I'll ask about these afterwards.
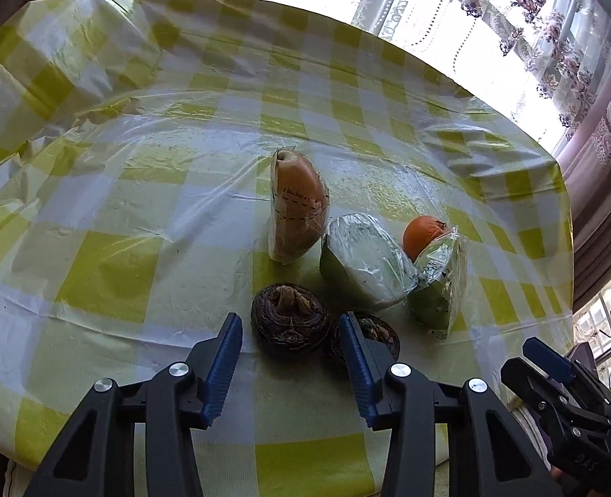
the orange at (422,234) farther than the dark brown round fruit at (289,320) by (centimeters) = 7.1
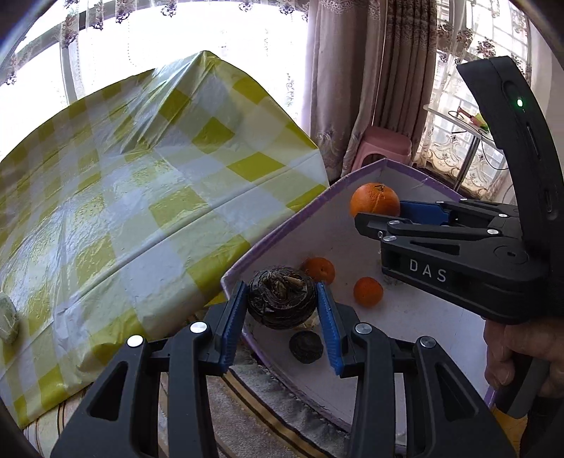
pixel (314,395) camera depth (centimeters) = 18.0
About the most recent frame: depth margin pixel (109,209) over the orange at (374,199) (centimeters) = 5.7
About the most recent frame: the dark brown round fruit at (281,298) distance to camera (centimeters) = 11.2
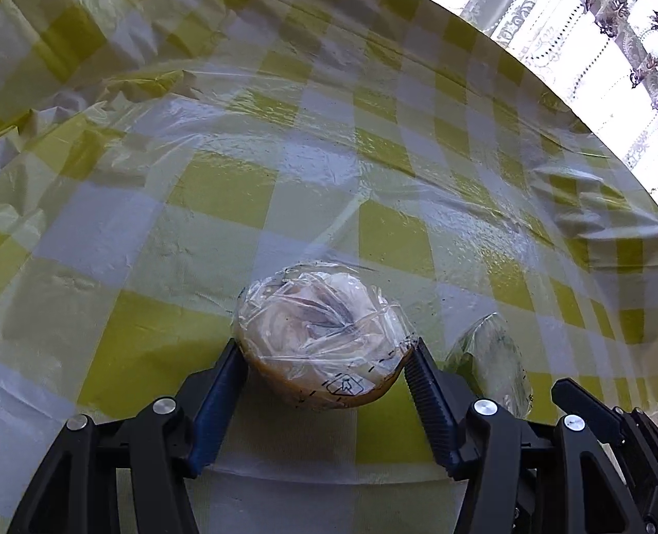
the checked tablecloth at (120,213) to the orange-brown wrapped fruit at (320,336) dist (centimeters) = 12.1
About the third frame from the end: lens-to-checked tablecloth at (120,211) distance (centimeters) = 14.6
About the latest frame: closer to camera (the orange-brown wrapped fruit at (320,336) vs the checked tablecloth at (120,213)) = orange-brown wrapped fruit
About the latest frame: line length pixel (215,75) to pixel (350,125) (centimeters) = 14.3
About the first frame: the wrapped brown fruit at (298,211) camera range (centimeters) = 12.7
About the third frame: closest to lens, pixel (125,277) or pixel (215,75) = pixel (125,277)
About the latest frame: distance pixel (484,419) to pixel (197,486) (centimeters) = 9.9
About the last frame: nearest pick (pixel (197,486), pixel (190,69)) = pixel (197,486)
